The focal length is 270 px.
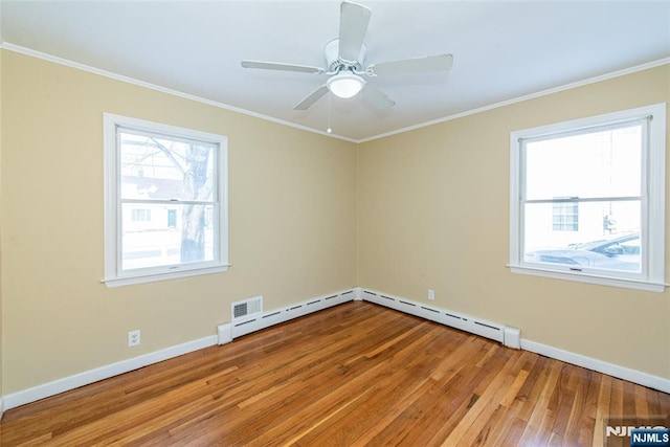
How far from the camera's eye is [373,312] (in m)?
3.95

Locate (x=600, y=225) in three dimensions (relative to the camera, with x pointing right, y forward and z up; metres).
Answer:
(2.42, 2.49, -0.02)

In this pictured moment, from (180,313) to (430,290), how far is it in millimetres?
3003

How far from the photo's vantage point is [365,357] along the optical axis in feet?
8.95

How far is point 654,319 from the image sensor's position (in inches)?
87.6

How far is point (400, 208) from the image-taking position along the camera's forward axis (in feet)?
13.2

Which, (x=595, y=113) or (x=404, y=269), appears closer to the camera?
(x=595, y=113)

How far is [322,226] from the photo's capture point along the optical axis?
4.11 meters

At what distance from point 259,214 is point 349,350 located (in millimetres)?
1890

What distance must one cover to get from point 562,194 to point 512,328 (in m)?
1.48

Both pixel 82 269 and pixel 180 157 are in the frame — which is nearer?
pixel 82 269

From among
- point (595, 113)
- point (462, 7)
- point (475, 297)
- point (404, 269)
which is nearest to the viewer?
point (462, 7)

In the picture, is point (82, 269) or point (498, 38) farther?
point (82, 269)

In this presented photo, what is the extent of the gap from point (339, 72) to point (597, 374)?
10.9 ft

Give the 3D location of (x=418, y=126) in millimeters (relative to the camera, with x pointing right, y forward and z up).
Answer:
(1139, 3732, 1332)

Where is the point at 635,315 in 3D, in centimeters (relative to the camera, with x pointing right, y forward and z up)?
(254, 230, -78)

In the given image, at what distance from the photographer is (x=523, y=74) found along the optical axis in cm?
239

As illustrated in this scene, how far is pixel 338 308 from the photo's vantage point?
4.14m

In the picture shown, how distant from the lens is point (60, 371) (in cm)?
219

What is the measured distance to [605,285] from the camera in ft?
7.97

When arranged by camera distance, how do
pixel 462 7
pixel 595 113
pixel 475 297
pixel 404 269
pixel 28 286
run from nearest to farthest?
pixel 462 7 < pixel 28 286 < pixel 595 113 < pixel 475 297 < pixel 404 269

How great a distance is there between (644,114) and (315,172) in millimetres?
3321

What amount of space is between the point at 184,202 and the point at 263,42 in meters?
1.76
